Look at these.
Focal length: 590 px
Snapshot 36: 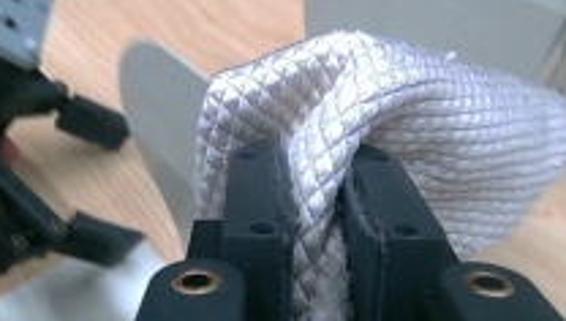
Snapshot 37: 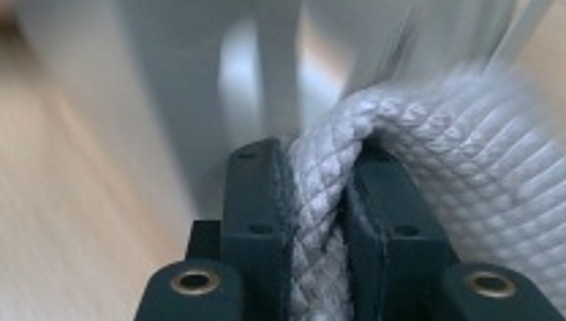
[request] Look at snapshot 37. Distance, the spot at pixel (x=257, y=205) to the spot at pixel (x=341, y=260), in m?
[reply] 0.017 meters
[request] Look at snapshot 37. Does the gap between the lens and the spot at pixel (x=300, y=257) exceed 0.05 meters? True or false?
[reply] True
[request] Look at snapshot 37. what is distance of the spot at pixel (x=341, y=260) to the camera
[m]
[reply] 0.093 meters
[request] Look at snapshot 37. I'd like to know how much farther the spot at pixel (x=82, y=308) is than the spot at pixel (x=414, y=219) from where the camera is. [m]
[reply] 0.115 meters
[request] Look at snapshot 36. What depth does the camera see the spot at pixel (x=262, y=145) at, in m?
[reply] 0.108 meters
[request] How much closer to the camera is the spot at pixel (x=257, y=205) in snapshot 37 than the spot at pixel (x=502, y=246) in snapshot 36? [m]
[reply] 0.222 meters
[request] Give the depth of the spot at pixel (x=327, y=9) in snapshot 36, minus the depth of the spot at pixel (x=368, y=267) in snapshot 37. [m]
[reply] 0.164 meters
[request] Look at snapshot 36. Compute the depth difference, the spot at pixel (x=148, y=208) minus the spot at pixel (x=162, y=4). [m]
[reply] -0.133 meters
